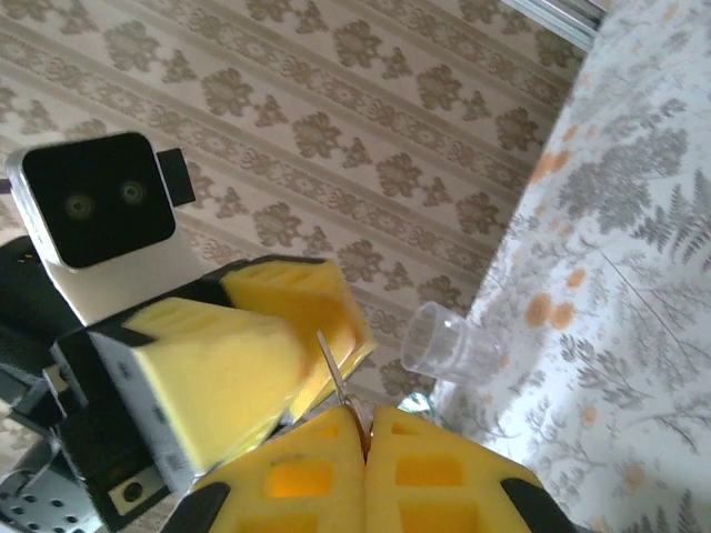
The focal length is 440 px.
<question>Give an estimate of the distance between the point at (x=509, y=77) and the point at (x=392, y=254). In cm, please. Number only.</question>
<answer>32.3</answer>
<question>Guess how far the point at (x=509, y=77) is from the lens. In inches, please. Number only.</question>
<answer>25.8</answer>
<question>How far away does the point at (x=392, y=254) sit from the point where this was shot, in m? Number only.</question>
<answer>0.666</answer>
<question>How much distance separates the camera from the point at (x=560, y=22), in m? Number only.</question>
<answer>0.641</answer>
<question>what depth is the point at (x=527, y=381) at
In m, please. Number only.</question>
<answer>0.428</answer>
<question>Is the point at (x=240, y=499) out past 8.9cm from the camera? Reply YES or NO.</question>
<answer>NO</answer>
